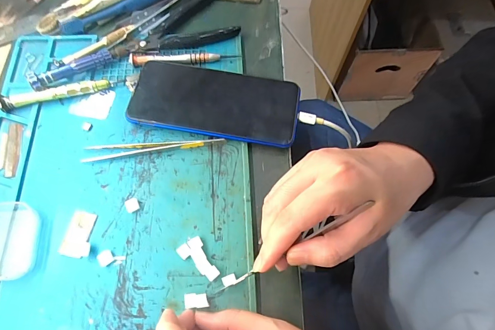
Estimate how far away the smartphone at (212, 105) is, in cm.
30.0
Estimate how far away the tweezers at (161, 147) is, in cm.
28.9
